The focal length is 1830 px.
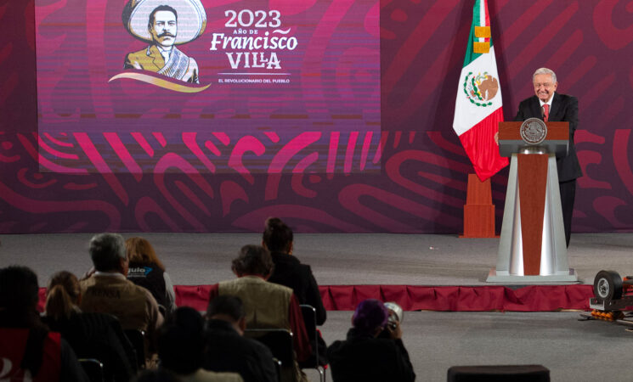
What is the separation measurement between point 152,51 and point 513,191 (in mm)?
7579

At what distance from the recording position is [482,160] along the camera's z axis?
60.7 ft

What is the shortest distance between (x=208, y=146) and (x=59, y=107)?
1.62 meters

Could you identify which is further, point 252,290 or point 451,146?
point 451,146

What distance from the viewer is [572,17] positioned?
18.7 metres

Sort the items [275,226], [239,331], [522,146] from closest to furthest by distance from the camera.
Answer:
[239,331]
[275,226]
[522,146]

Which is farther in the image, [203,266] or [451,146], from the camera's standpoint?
[451,146]

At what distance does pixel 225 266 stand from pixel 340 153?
4.78 m

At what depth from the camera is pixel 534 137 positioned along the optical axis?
38.8 ft

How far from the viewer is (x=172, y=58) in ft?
62.3

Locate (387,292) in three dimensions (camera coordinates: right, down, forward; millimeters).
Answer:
(464, 669, 12078)

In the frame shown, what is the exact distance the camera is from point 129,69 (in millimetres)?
19094

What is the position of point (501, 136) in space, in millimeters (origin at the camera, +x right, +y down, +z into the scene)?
(1201, -355, 11891)

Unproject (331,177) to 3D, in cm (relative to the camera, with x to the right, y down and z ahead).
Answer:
(16, -14, 1919)

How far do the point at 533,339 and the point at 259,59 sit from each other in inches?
361

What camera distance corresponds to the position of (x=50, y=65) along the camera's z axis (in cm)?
1916

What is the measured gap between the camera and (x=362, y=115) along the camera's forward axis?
1902cm

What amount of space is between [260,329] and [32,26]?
42.6ft

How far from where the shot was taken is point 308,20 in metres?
18.9

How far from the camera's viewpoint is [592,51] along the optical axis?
18.8 meters

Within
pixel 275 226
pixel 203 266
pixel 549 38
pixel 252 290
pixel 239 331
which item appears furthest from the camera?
pixel 549 38

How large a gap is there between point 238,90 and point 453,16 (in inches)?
92.5

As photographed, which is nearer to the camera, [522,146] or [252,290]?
[252,290]
